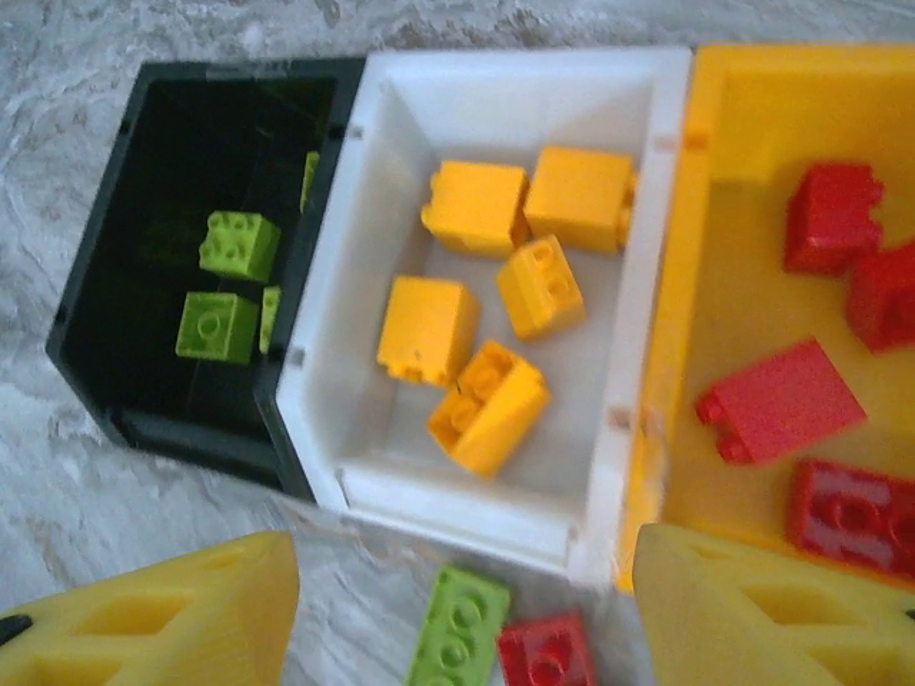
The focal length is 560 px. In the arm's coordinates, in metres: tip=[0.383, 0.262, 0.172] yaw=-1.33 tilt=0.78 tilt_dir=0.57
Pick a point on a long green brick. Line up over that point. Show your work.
Long green brick: at (459, 626)
Going straight down, the gripper lands at: (561, 527)
Gap right in the image ≈ -0.050 m
Gap up in the image ≈ -0.040 m
Image right, in the arm's axes = (cos(yaw), sin(yaw)) = (cos(-1.33), sin(-1.33)) = (0.238, -0.971)
Image up, in the arm's axes = (-sin(yaw), cos(yaw)) = (0.971, 0.238)
Move = gap right * image right + gap up * image up = -0.050 * (0.238, -0.971) + (-0.040) * (0.971, 0.238) = (-0.051, 0.039) m
Goal = tip + move = (0.383, 0.262) + (-0.051, 0.039) = (0.332, 0.301) m
Length of the move = sqrt((-0.051)^2 + 0.039^2) = 0.064 m
Lined up already (within 0.02 m)? 0.064 >= 0.02, so no
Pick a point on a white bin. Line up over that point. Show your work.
White bin: at (493, 500)
Going straight down, the gripper lands at: (561, 527)
Gap right in the image ≈ -0.024 m
Gap up in the image ≈ 0.010 m
Image right, in the arm's axes = (cos(yaw), sin(yaw)) = (cos(-1.33), sin(-1.33)) = (0.238, -0.971)
Image up, in the arm's axes = (-sin(yaw), cos(yaw)) = (0.971, 0.238)
Move = gap right * image right + gap up * image up = -0.024 * (0.238, -0.971) + 0.010 * (0.971, 0.238) = (0.004, 0.026) m
Goal = tip + move = (0.383, 0.262) + (0.004, 0.026) = (0.387, 0.288) m
Length of the move = sqrt(0.004^2 + 0.026^2) = 0.026 m
Lined up already (within 0.02 m)? 0.026 >= 0.02, so no
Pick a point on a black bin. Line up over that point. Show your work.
Black bin: at (107, 286)
Going straight down, the gripper lands at: (561, 527)
Gap right in the image ≈ -0.192 m
Gap up in the image ≈ 0.106 m
Image right, in the arm's axes = (cos(yaw), sin(yaw)) = (cos(-1.33), sin(-1.33)) = (0.238, -0.971)
Image up, in the arm's axes = (-sin(yaw), cos(yaw)) = (0.971, 0.238)
Move = gap right * image right + gap up * image up = -0.192 * (0.238, -0.971) + 0.106 * (0.971, 0.238) = (0.057, 0.212) m
Goal = tip + move = (0.383, 0.262) + (0.057, 0.212) = (0.440, 0.474) m
Length of the move = sqrt(0.057^2 + 0.212^2) = 0.220 m
Lined up already (within 0.02 m)? 0.220 >= 0.02, so no
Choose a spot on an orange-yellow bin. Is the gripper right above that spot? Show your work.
Orange-yellow bin: at (715, 300)
Going straight down, the gripper lands at: (561, 527)
Gap right in the image ≈ 0.065 m
Gap up in the image ≈ 0.088 m
Image right, in the arm's axes = (cos(yaw), sin(yaw)) = (cos(-1.33), sin(-1.33)) = (0.238, -0.971)
Image up, in the arm's axes = (-sin(yaw), cos(yaw)) = (0.971, 0.238)
Move = gap right * image right + gap up * image up = 0.065 * (0.238, -0.971) + 0.088 * (0.971, 0.238) = (0.101, -0.042) m
Goal = tip + move = (0.383, 0.262) + (0.101, -0.042) = (0.484, 0.220) m
Length of the move = sqrt(0.101^2 + (-0.042)^2) = 0.109 m
Lined up (within 0.02 m)? 0.109 >= 0.02, so no
